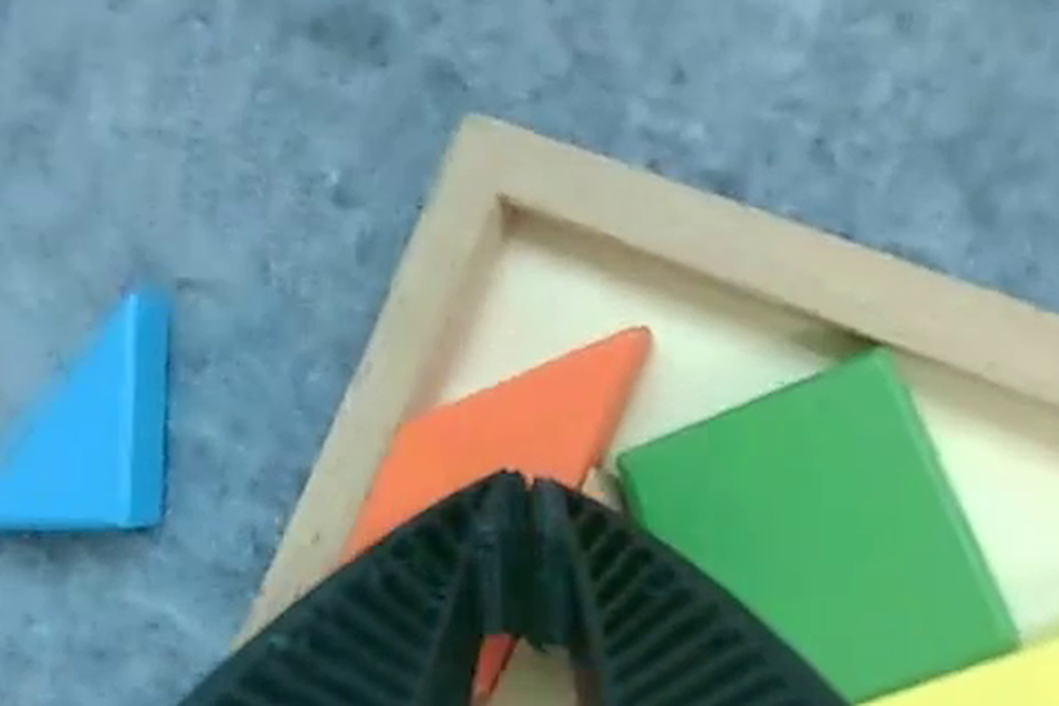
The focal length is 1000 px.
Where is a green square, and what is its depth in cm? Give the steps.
Pixel: (816, 523)
Opposite edges: (750, 403), (876, 697)
Size in the image = √((876 - 750)² + (697 - 403)²) = 320 px
Physical size ≈ 3.4 cm
Distance from the camera = focal length × physical size / size in the image = 1000 × 3.4 / 320 = 10.6 cm
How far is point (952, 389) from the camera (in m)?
0.117
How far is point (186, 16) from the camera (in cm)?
15.7
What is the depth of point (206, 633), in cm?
14.1
